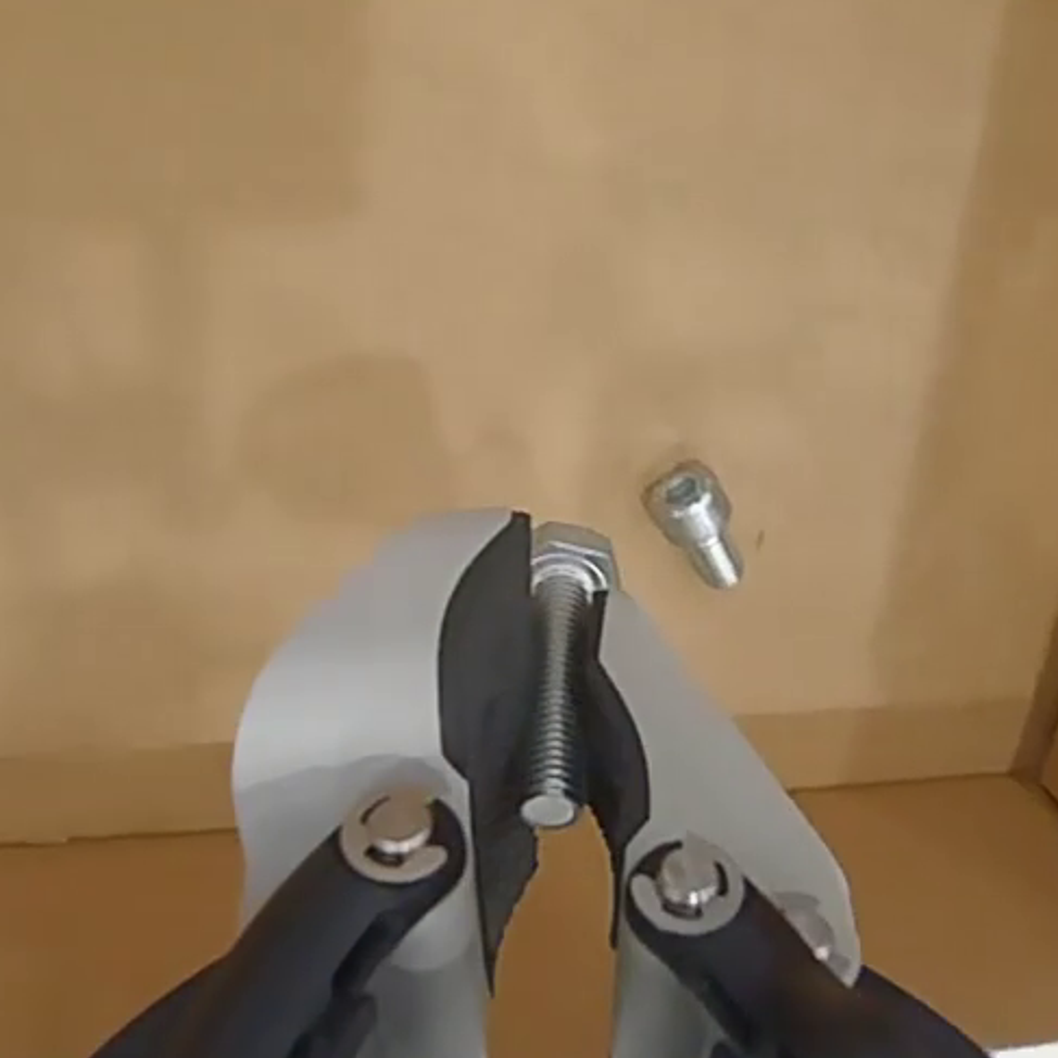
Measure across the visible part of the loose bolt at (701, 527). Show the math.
Actual size ≈ 2.4 cm
Edge pixels: (666, 467), (736, 585)
Apparent size = √((736 − 666)² + (585 − 467)²) = 137 px
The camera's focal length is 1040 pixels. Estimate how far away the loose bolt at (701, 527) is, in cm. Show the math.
Distance from the camera = focal length × actual size ÷ apparent size = 1040 × 2.4 ÷ 137 = 18.2 cm
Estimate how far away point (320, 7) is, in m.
0.142
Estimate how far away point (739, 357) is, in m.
0.174
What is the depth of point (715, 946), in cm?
8.7
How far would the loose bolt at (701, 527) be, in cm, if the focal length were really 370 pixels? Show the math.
Distance from the camera = focal length × actual size ÷ apparent size = 370 × 2.4 ÷ 137 = 6.5 cm
